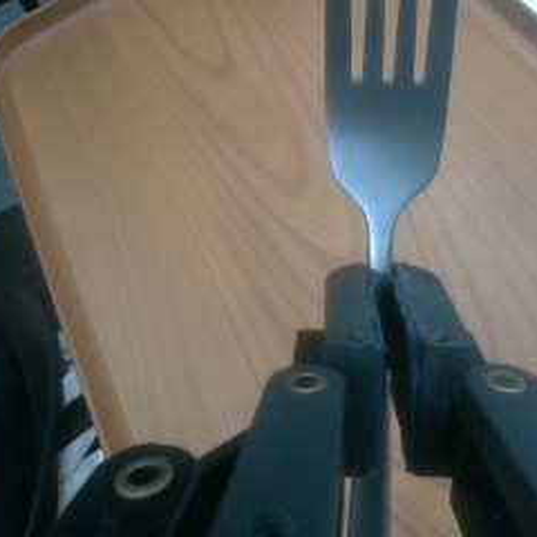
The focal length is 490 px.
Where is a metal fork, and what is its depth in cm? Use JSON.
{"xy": [385, 115], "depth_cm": 10.3}
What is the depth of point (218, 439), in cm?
19.6
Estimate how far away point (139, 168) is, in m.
0.248
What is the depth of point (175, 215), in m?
0.235
